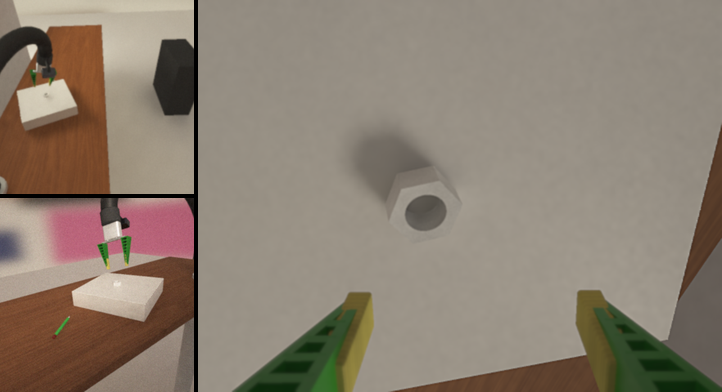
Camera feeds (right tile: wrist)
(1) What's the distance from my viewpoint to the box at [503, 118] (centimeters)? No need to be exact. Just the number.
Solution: 21
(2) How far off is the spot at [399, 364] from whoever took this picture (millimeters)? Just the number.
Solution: 261
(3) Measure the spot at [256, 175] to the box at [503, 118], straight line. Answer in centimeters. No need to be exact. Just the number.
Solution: 10
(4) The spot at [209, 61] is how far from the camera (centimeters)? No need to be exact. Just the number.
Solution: 18
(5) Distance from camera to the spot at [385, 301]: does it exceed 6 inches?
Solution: yes
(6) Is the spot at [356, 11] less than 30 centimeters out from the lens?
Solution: yes
